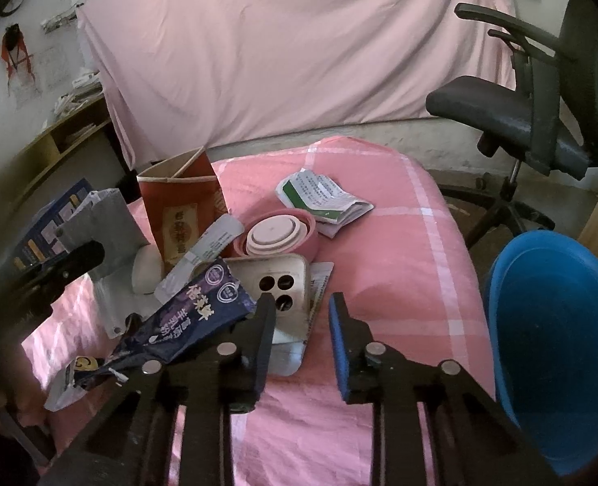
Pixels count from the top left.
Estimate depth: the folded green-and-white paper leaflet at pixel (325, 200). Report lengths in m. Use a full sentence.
Looking through the camera, the folded green-and-white paper leaflet at pixel (325, 200) is about 0.207 meters away.
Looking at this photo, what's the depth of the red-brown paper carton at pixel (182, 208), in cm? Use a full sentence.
Along the camera's viewing axis, the red-brown paper carton at pixel (182, 208) is 17.3 centimeters out.
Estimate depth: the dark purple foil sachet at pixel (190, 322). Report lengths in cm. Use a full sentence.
From the lens, the dark purple foil sachet at pixel (190, 322) is about 11.6 centimeters away.
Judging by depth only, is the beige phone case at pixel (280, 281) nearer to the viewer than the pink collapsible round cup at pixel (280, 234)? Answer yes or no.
Yes.
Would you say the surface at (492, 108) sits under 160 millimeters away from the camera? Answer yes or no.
No.
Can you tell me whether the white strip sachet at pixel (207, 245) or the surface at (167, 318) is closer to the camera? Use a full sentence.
Weighing the white strip sachet at pixel (207, 245) against the surface at (167, 318) for camera distance, the nearer is the surface at (167, 318).
